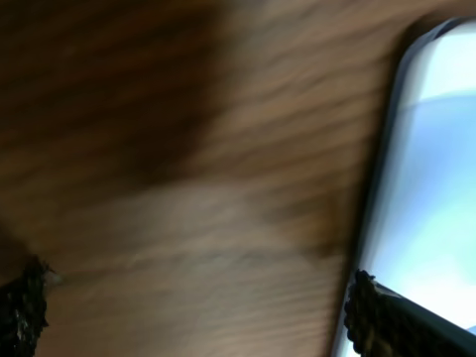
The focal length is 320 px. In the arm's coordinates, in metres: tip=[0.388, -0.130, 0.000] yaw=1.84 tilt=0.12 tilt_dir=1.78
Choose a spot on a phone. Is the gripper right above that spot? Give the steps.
Phone: at (435, 252)
Where the gripper would land: (194, 273)
Error right in the picture ~ 0.078 m
Error up in the picture ~ 0.005 m
Picture right, in the arm's axes = (cos(yaw), sin(yaw)) = (cos(1.84), sin(1.84)) = (-0.266, 0.964)
Picture up, in the arm's axes = (-sin(yaw), cos(yaw)) = (-0.964, -0.266)
Move = error right * picture right + error up * picture up = 0.078 * (-0.266, 0.964) + 0.005 * (-0.964, -0.266) = (-0.026, 0.074) m
Goal = tip + move = (0.388, -0.130) + (-0.026, 0.074) = (0.362, -0.056) m
Length of the move = sqrt((-0.026)**2 + 0.074**2) = 0.078 m
Lined up (within 0.02 m)? 0.078 >= 0.02, so no
